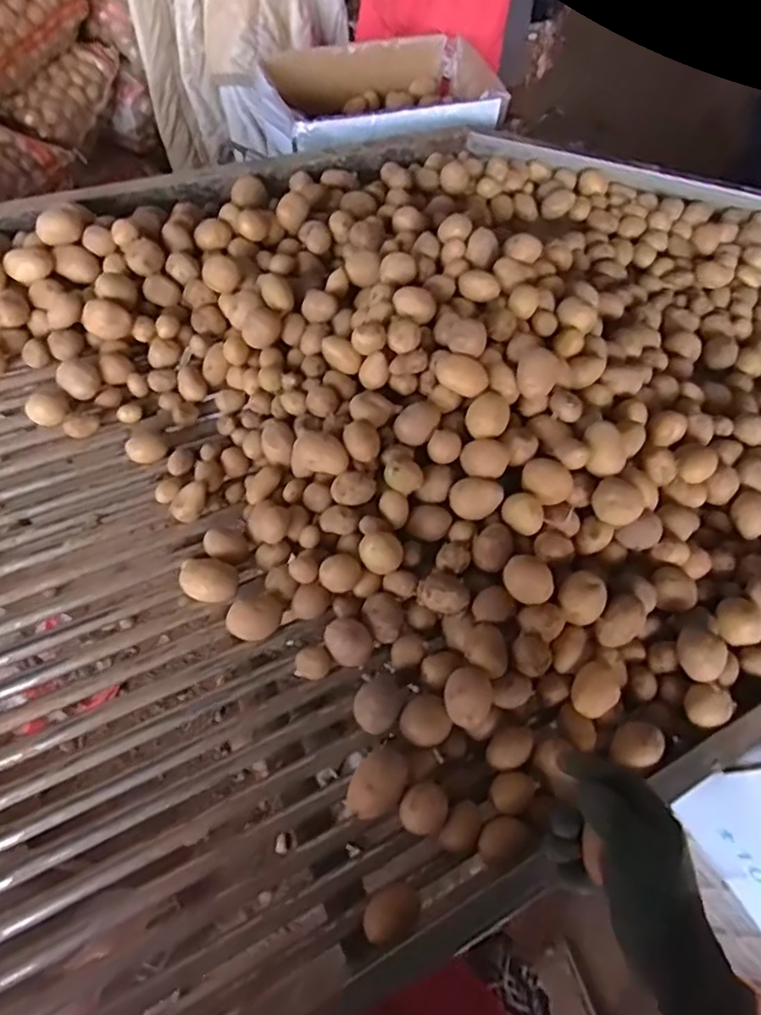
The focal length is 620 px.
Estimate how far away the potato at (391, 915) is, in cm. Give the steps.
Edge pixels: (390, 884), (390, 945)
Physical span ≈ 4.9 cm
Span in the image = 945 - 884 = 61 px
Distance = focal length · physical span / span in the image = 620 · 4.9 / 61 = 49.8 cm
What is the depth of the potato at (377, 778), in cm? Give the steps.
Edge pixels: (395, 749), (359, 819)
Physical span ≈ 6.8 cm
Span in the image = √((395 - 359)² + (819 - 749)²) = 79 px
Distance = focal length · physical span / span in the image = 620 · 6.8 / 79 = 53.4 cm
